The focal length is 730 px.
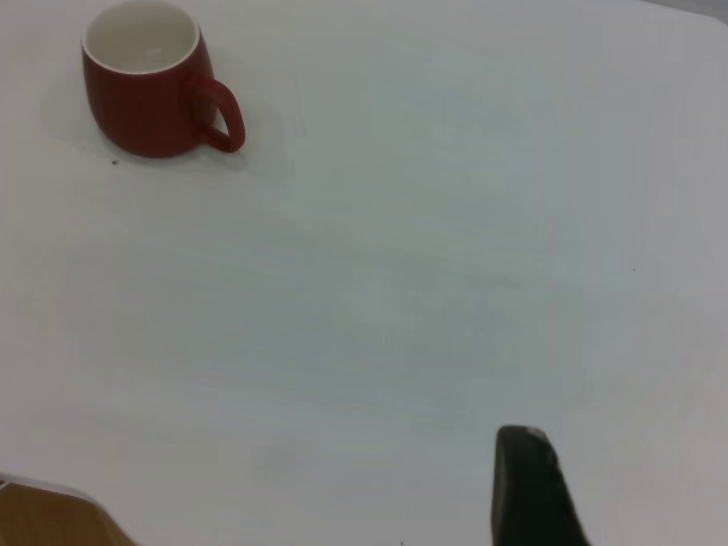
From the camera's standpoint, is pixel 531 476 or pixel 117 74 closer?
pixel 531 476

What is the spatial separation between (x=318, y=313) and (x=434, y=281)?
92mm

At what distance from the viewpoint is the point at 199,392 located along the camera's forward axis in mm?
488

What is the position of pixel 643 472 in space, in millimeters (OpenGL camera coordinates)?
(185, -133, -485)

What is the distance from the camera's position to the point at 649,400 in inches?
20.18

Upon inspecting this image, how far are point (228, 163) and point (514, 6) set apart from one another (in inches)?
13.11

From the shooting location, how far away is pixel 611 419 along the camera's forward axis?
19.79 inches

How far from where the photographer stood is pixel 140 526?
44.2cm

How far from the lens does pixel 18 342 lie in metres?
0.495

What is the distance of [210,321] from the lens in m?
0.515

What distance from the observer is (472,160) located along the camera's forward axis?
0.612m

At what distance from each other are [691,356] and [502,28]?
354 mm

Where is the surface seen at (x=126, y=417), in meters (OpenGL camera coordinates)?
(-0.154, -0.094, -0.475)

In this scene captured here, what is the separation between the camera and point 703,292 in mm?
564

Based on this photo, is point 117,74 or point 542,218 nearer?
point 117,74

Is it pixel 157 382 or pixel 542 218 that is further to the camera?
pixel 542 218

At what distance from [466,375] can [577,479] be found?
98mm

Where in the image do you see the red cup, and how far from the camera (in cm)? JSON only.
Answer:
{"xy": [151, 87], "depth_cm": 51.7}

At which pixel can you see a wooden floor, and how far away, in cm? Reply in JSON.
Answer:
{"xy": [37, 523], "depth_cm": 45.1}
